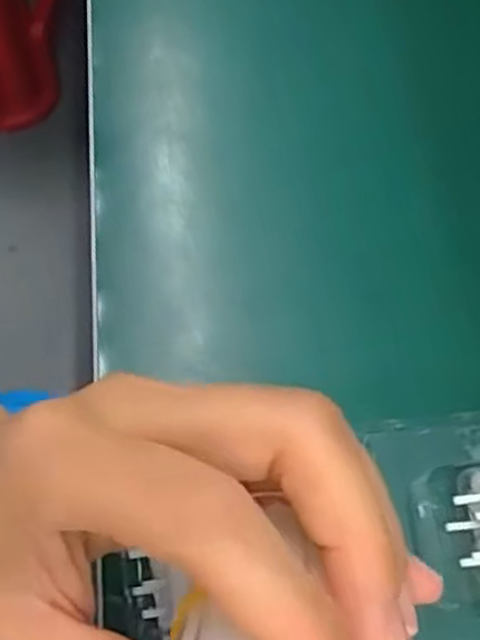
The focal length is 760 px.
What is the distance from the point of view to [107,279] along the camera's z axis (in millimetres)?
286

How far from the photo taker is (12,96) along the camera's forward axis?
88.8cm

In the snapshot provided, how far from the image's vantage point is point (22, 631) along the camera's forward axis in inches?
6.48

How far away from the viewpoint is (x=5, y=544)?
6.30 inches

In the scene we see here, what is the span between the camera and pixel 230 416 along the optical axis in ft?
0.52

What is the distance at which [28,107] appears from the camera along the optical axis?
90.5 cm

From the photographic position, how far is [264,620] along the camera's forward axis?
0.13 m
